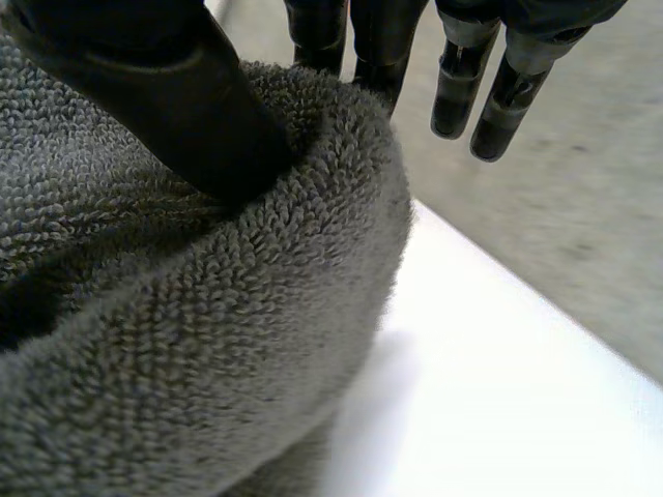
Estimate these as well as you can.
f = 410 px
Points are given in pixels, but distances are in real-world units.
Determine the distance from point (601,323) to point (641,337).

approximately 4.0 cm

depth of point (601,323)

approximately 48.1 cm

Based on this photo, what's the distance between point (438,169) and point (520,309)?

approximately 24.4 cm

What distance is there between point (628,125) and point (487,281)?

approximately 23.7 cm

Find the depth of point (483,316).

approximately 35.3 cm

